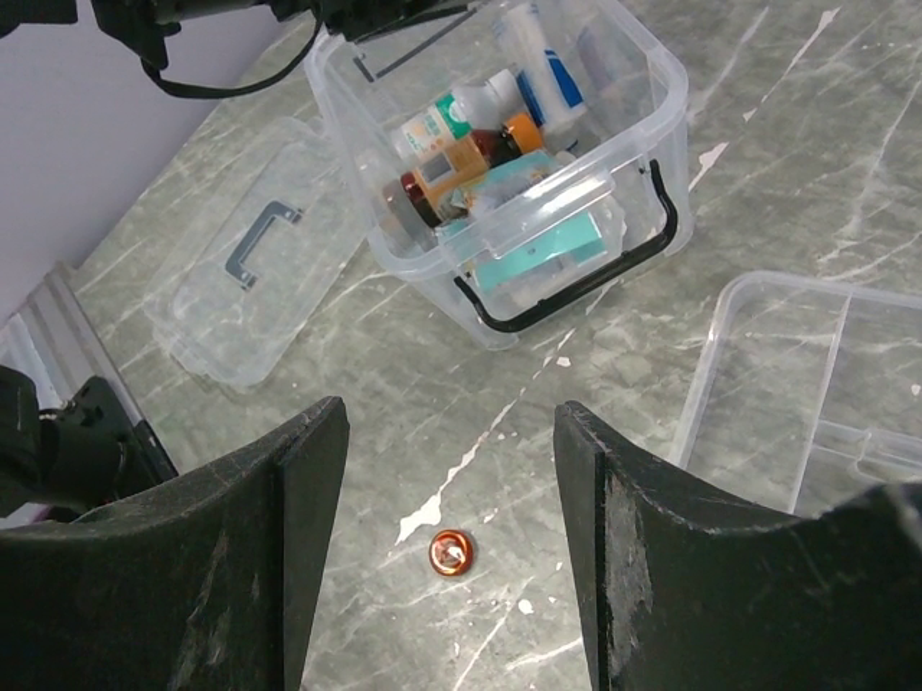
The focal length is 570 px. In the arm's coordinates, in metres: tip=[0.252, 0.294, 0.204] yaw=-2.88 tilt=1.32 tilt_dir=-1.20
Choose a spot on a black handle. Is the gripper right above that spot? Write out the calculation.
Black handle: pixel (654, 245)
Going straight down, the gripper lands at: (608, 502)
Offset right in the picture ≈ 0.048 m
Offset up in the picture ≈ 0.110 m
Picture right, in the arm's axes = (cos(yaw), sin(yaw)) = (cos(-2.88), sin(-2.88)) = (-0.966, -0.259)
Picture up, in the arm's axes = (-sin(yaw), cos(yaw)) = (0.259, -0.966)
Move = offset right × picture right + offset up × picture up = 0.048 × (-0.966, -0.259) + 0.110 × (0.259, -0.966) = (-0.018, -0.119) m
New position = tip + move = (0.252, 0.294) + (-0.018, -0.119) = (0.234, 0.175) m
Distance to move = √((-0.018)² + (-0.119)²) = 0.120 m
Lined up (within 0.02 m)? 0.120 ≥ 0.02, so no
